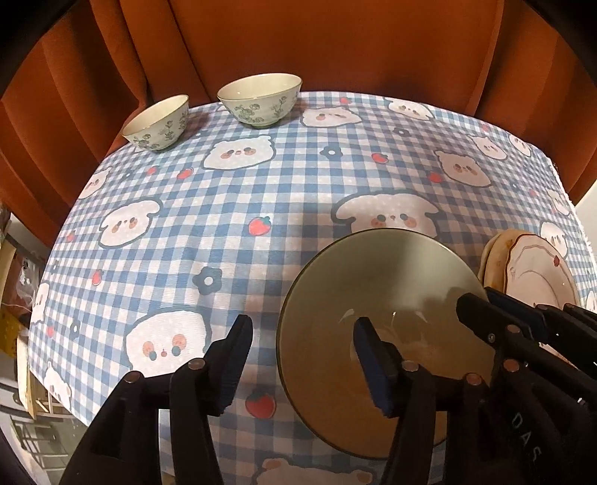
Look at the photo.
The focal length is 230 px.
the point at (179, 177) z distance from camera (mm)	275
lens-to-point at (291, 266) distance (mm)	204
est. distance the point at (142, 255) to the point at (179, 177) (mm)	126
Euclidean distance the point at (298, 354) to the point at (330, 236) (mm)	131
